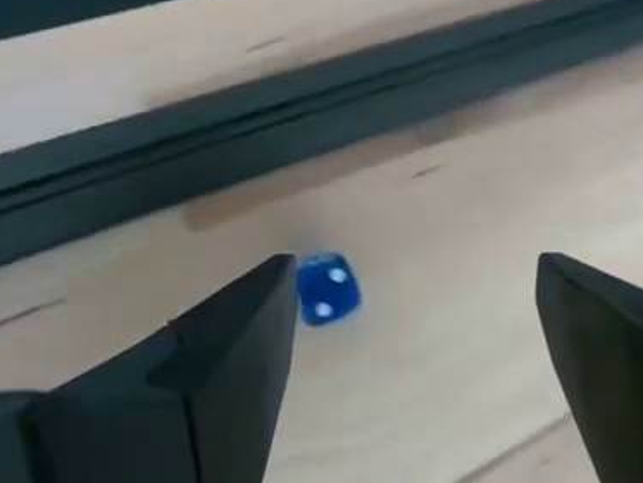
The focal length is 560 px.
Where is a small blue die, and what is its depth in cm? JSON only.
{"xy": [330, 297], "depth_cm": 13.1}
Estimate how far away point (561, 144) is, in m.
0.161
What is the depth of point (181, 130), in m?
0.111
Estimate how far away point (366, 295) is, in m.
0.139
